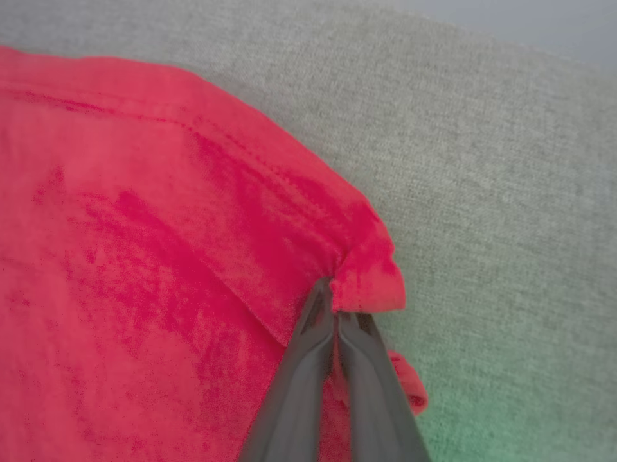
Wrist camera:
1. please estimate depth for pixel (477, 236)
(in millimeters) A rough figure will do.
114 mm.
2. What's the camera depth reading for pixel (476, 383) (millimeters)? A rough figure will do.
105 mm.
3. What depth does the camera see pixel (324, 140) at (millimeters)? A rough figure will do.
127 mm.
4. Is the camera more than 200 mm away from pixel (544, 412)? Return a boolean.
False
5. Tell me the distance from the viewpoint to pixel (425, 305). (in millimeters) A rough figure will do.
111 mm.
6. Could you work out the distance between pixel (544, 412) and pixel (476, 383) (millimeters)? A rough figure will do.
24 mm.
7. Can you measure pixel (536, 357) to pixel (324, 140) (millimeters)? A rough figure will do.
111 mm.
